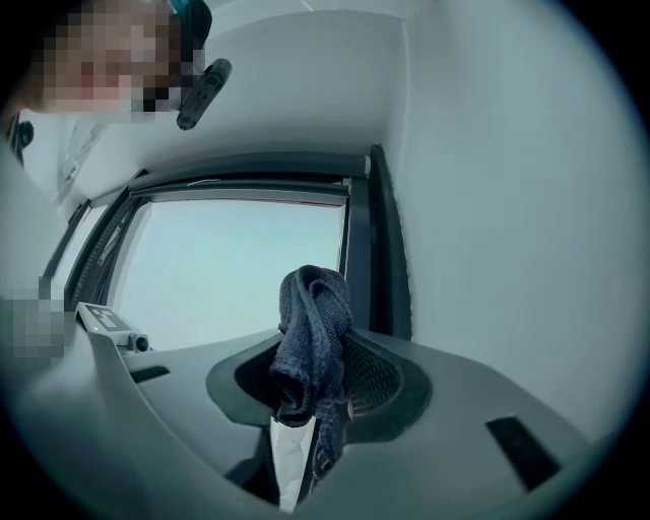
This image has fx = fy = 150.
Input: does the camera sit more than 5.7 centimeters from the dark blue cloth at 311,326
Write 1 for yes and 0 for no.
Output: 1
Input: Report the depth value at the surface at 285,216. Use centimetres. Leave out the unit.
Output: 36.2
Input: Please report the distance between the lens and the surface at 461,225. Use centimetres. Leave out the unit.
Output: 8.3
Input: Judge whether the surface at 355,200 lies more than 10 centimeters away from the camera. Write 1 for yes and 0 for no.
Output: 1
Input: How far do you reckon the dark blue cloth at 311,326 is from the surface at 244,194 in centimetres? Leave out the unit.
Output: 39.3
Input: What distance separates the surface at 423,186 from the camera in centimetres? Leave out the unit.
Output: 13.5
